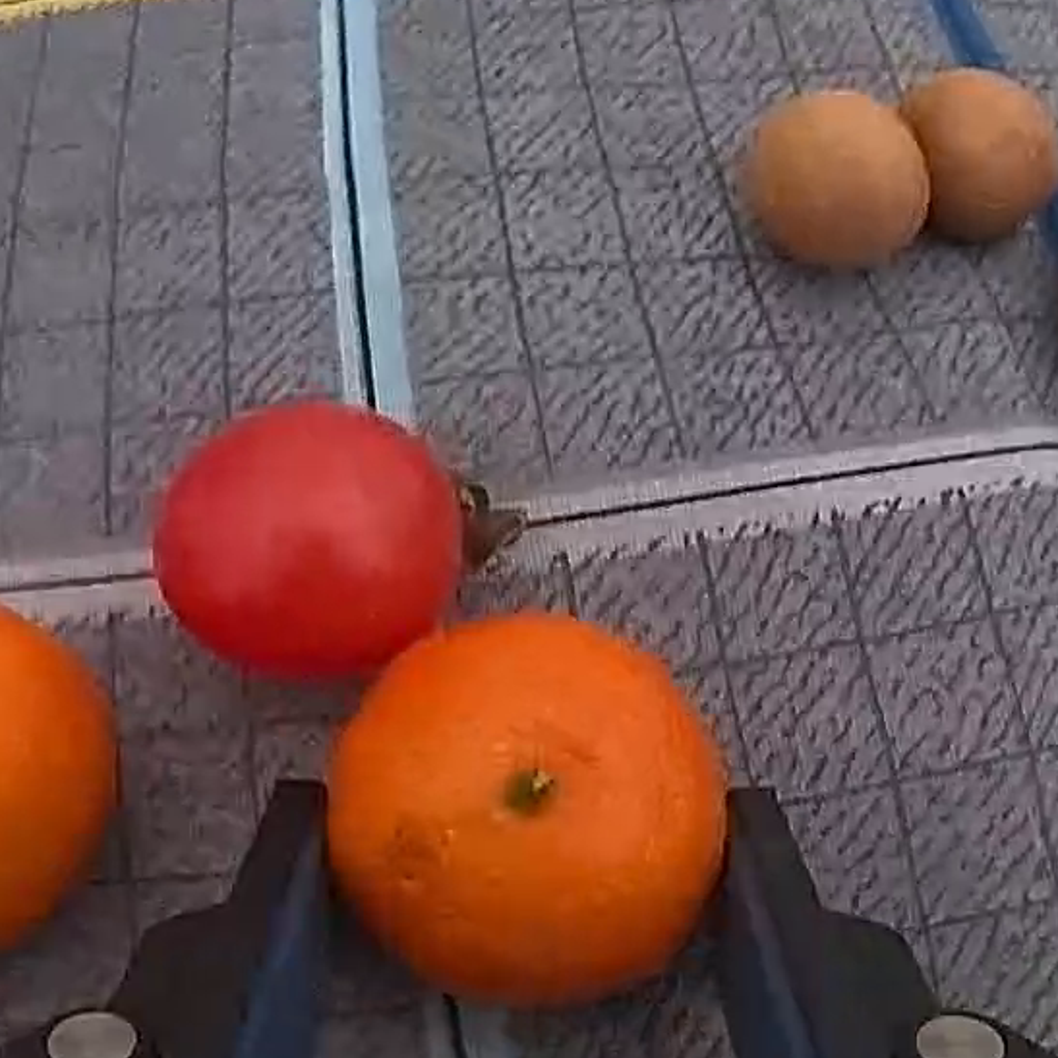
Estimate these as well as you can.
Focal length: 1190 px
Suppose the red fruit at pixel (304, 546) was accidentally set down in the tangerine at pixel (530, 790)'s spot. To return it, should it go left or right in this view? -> Left
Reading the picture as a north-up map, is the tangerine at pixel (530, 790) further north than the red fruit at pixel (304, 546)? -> No
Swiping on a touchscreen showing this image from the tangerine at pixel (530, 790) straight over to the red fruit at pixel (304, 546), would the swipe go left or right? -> Left
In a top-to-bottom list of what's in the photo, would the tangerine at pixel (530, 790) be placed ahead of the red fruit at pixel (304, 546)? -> No
